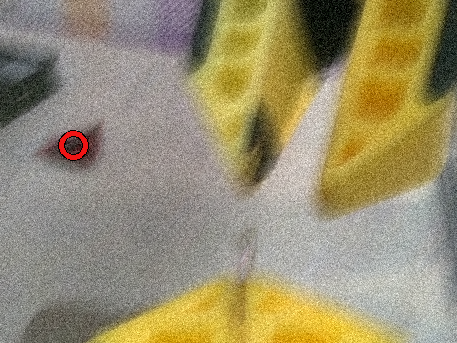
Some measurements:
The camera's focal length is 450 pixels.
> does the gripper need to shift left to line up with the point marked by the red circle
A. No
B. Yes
B. Yes
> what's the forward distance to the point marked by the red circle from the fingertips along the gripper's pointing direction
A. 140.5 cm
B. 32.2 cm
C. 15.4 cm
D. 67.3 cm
B. 32.2 cm
